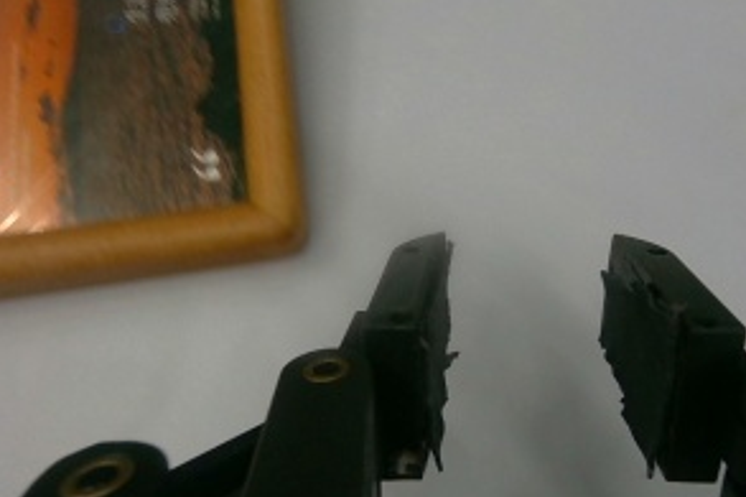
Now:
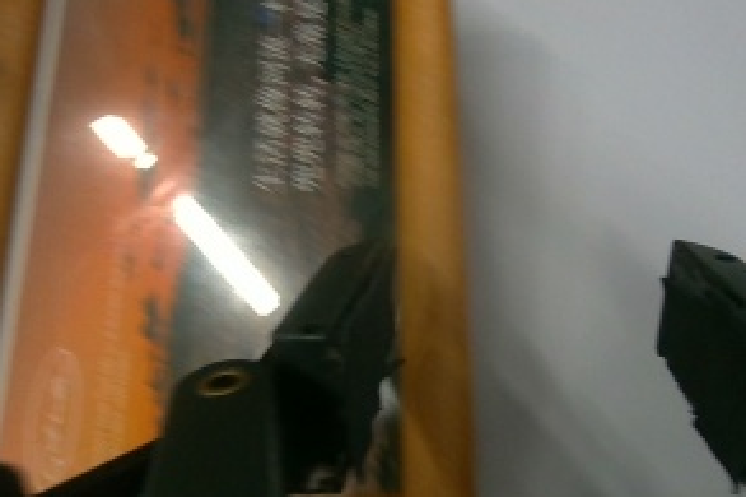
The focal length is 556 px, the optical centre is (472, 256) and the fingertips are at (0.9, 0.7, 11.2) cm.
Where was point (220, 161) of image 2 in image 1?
[96, 4]
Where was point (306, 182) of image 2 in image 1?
[166, 17]
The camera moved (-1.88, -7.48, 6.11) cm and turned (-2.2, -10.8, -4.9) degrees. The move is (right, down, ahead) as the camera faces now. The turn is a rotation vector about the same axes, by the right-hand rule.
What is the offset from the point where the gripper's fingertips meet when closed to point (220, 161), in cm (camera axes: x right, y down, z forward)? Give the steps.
In image 1: (96, 4)
Lens distortion: small
Corrected for the turn = (96, 4) rotated by (2.2, 10.8, 4.9) degrees = (249, -21)
Disparity in y = -21 - 161 = -182 px
Pixels from centre = -21 - 256 = -277 px
Depth = (focal length * move down - pixels from centre * move ahead) / disparity = (556 * (-7.48) - (-277) * 6.11) / (-182) = (-4158.88 - (-1692.47)) / (-182) = -2466.41 / (-182) = 13.6 cm
Right of the camera = (x - centre x) * depth / focal length = (220 - 472) * 13.6 / 556 = -6.2 cm
Down from the camera = (y - centre y) * depth / focal length = (161 - 256) * 13.6 / 556 = -2.3 cm
From the fingertips = (right, down, depth) - fingertips = (-6.2, -2.3, 13.6) - (0.9, 0.7, 11.2) = (-7.1, -3.0, 2.4) cm
If I closed now, would that point be between the fingertips? no
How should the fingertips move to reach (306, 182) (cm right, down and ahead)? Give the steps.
In image 1: (166, 17)
Lens distortion: small
Corrected for the turn = (166, 17) rotated by (2.2, 10.8, 4.9) degrees = (307, -9)
Disparity in y = -9 - 182 = -191 px
Pixels from centre = -9 - 256 = -265 px
Depth = (focal length * move down - pixels from centre * move ahead) / disparity = (556 * (-7.48) - (-265) * 6.11) / (-191) = (-4158.88 - (-1619.15)) / (-191) = -2539.73 / (-191) = 13.3 cm
Right of the camera = (x - centre x) * depth / focal length = (306 - 472) * 13.3 / 556 = -4.0 cm
Down from the camera = (y - centre y) * depth / focal length = (182 - 256) * 13.3 / 556 = -1.8 cm
From the fingertips = (right, down, depth) - fingertips = (-4.0, -1.8, 13.3) - (0.9, 0.7, 11.2) = (-4.9, -2.5, 2.1) cm
If I closed now, would that point be between the fingertips? no
